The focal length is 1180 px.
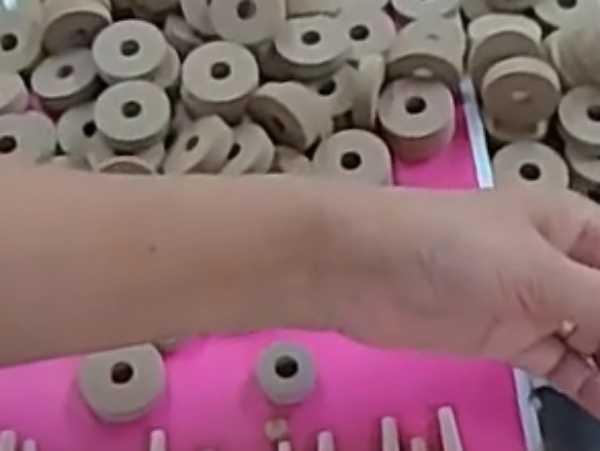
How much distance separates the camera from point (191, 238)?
413 mm

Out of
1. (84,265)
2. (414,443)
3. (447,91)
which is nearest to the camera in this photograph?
(84,265)

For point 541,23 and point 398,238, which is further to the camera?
point 541,23

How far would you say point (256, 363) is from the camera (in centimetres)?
49.7

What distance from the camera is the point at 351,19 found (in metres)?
0.575

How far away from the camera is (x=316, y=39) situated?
0.559m

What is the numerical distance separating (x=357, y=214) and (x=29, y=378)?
0.171 meters

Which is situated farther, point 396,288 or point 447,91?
point 447,91

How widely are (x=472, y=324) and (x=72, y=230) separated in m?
0.154

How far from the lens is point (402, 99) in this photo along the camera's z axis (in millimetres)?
546

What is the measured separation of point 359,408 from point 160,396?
0.268 feet

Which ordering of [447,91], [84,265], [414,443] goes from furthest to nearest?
[447,91] → [414,443] → [84,265]

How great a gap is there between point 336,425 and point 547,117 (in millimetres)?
179

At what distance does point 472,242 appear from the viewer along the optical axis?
416mm

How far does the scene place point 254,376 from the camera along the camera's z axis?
19.50 inches

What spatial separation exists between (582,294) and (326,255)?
0.302 feet

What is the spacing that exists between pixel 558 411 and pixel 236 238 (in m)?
0.165

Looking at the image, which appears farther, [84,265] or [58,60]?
[58,60]

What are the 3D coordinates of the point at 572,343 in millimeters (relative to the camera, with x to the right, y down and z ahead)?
(109, 47, 478)

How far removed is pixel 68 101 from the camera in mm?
565

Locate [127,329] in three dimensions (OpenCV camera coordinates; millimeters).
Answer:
(-62, 37, 425)

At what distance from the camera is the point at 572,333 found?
18.75 inches

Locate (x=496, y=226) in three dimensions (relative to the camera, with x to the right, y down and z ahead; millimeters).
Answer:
(70, 0, 424)
